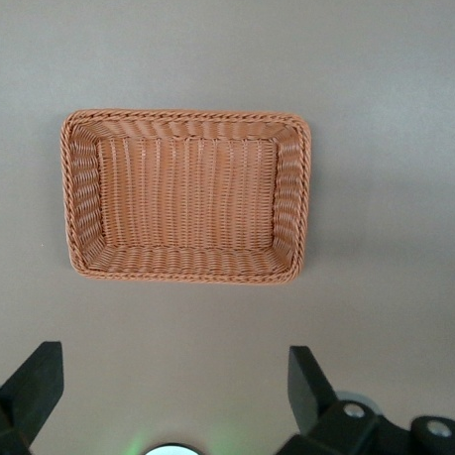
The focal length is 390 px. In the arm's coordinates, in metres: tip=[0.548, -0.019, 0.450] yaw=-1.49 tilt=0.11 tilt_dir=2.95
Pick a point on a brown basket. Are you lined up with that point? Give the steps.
Brown basket: pixel (180, 194)
Spot straight below the gripper: (202, 205)
Gap right in the image ≈ -0.033 m
Gap up in the image ≈ 0.018 m
Image right, in the arm's axes = (cos(yaw), sin(yaw)) = (cos(-1.49), sin(-1.49)) = (0.081, -0.997)
Image up, in the arm's axes = (-sin(yaw), cos(yaw)) = (0.997, 0.081)
Move = gap right * image right + gap up * image up = -0.033 * (0.081, -0.997) + 0.018 * (0.997, 0.081) = (0.015, 0.034) m
Goal = tip + move = (0.548, -0.019) + (0.015, 0.034) = (0.563, 0.015) m
Distance to move = sqrt(0.015^2 + 0.034^2) = 0.037 m
Lined up (within 0.02 m)? 0.037 >= 0.02, so no
